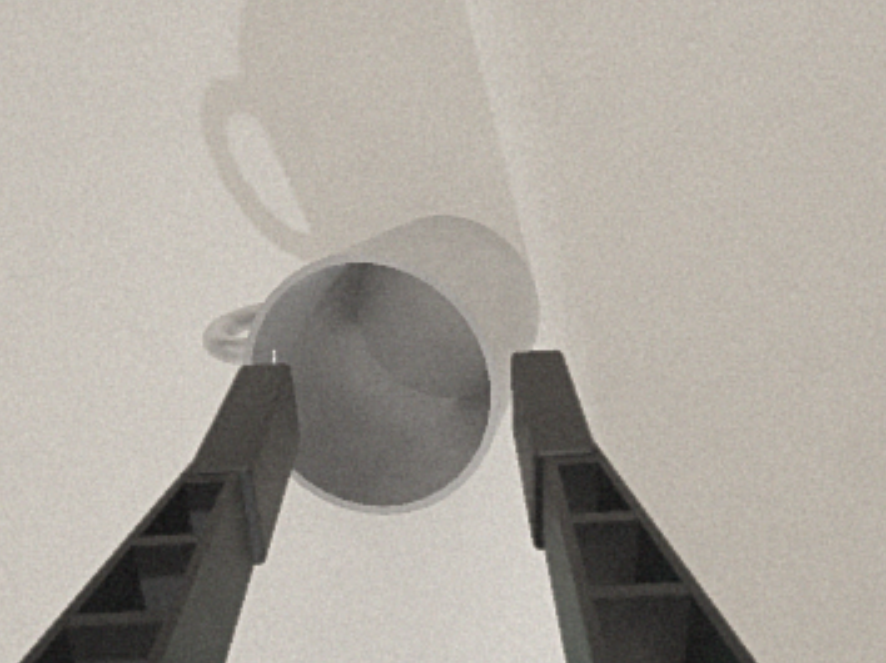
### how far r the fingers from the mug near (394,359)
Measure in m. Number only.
0.196

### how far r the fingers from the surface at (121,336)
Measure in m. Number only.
0.283

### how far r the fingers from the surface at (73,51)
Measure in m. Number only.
0.305

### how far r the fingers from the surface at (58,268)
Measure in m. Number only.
0.306

